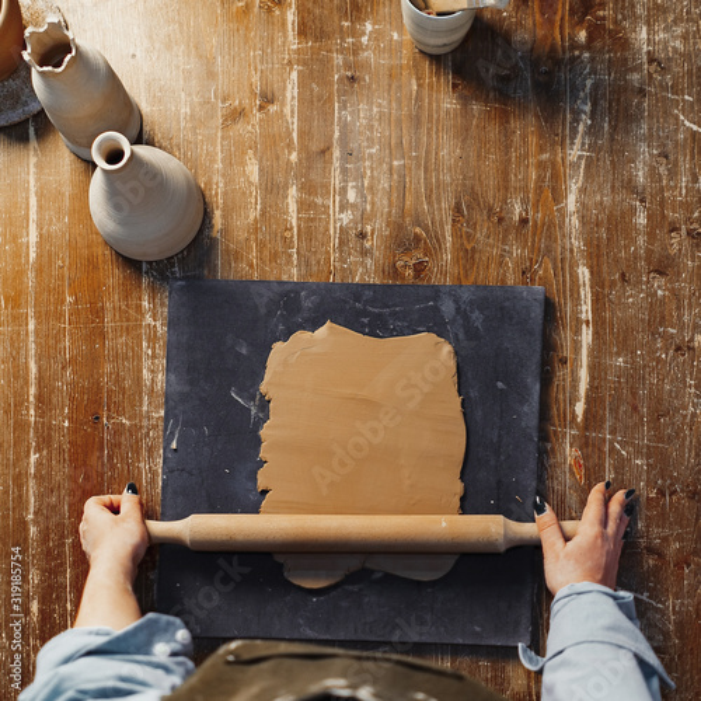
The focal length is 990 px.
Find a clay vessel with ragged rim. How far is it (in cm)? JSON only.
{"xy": [79, 89], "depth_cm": 89.0}
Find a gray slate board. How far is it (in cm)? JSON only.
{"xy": [233, 463], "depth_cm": 96.2}
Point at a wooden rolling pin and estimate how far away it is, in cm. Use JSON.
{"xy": [348, 534], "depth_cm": 91.3}
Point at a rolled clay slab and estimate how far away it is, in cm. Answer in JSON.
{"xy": [362, 439], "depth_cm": 94.9}
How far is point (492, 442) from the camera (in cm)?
95.8
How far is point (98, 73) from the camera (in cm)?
89.8
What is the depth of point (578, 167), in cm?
97.8
